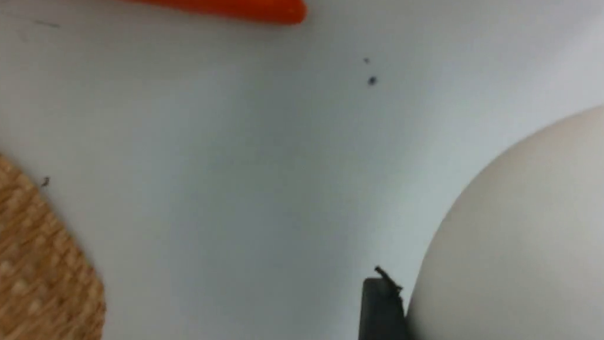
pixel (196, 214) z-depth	188 mm
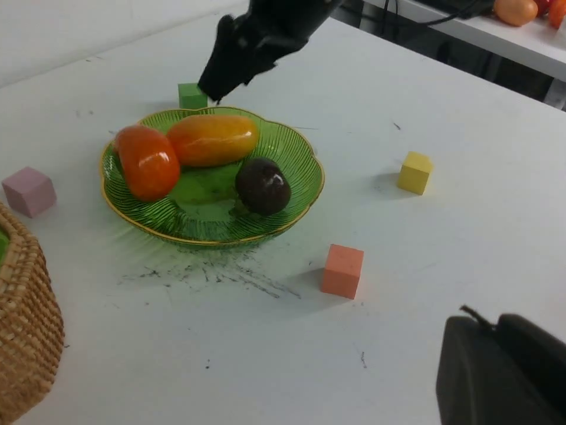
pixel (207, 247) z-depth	557 mm
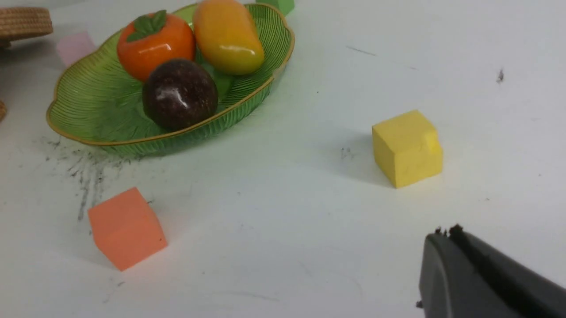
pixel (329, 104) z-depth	365 mm
